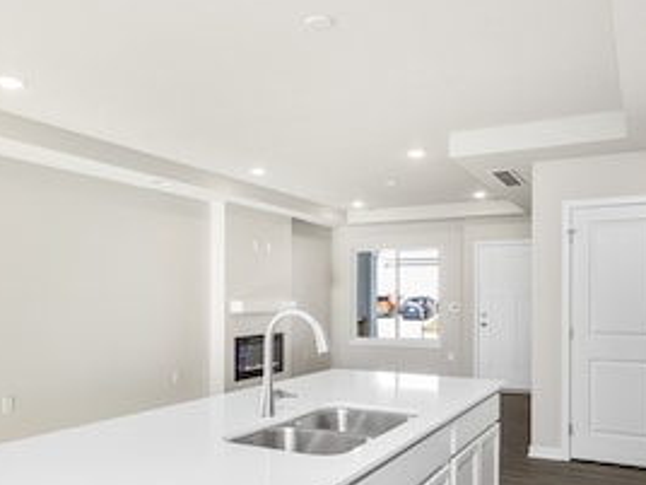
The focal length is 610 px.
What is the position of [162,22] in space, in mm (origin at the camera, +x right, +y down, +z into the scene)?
(-733, -980, 2955)

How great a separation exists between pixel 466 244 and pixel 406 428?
667 centimetres

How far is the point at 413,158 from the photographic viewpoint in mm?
5752

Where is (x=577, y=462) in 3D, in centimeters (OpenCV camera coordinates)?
(204, 177, 465)

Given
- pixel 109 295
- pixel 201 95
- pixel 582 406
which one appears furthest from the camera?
pixel 109 295

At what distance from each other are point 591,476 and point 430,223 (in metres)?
4.95

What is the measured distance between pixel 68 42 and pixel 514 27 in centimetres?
218

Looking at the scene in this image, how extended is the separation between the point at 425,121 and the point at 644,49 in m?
1.91

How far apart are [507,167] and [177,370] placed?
13.0ft

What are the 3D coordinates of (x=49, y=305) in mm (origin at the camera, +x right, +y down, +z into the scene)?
(-2360, 578, 5262)

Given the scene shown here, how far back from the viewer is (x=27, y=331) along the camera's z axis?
5.06 meters

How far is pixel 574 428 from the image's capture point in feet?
15.4

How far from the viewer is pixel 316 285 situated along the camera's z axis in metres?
9.14

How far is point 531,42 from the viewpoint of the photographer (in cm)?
316

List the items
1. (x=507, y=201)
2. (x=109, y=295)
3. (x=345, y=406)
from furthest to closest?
(x=507, y=201)
(x=109, y=295)
(x=345, y=406)

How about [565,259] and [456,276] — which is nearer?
[565,259]

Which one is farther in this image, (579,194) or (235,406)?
(579,194)

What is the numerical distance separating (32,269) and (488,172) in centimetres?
397

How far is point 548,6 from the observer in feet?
9.08

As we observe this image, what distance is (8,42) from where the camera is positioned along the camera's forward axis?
321 cm

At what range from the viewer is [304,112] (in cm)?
435

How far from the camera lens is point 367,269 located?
946cm

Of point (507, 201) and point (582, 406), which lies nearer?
point (582, 406)
